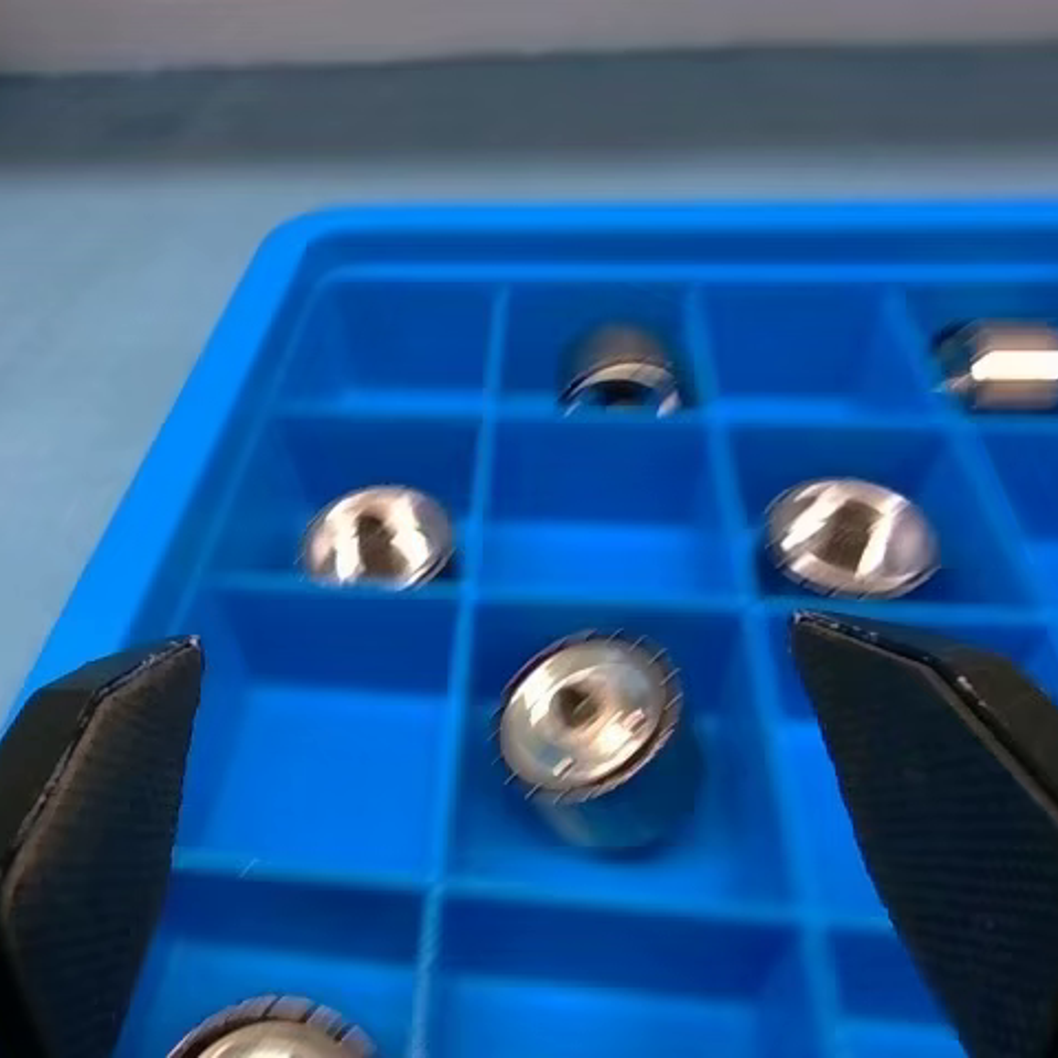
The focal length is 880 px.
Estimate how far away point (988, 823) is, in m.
0.069
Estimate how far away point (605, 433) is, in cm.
22.3
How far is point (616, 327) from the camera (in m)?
0.254
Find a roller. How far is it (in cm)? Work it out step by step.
Pixel: (589, 730)
Edges: (566, 641), (630, 849)
Apparent span = sqrt((630 - 566)^2 + (849 - 641)^2) = 218 px
True span ≈ 4.2 cm
Distance from the camera = focal length * true span / apparent span = 880 * 4.2 / 218 = 17.0 cm
